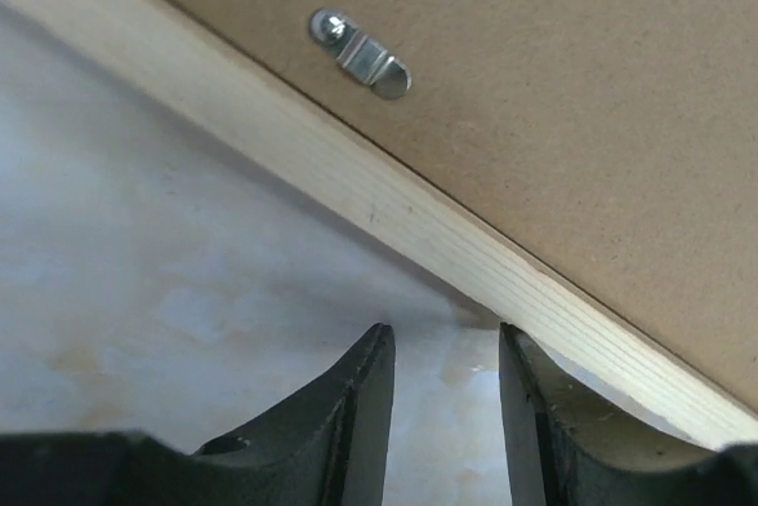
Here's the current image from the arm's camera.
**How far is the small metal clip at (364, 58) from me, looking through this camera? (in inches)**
Approximately 4.8 inches.

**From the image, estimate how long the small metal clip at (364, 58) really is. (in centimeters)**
Approximately 2.5 centimeters.

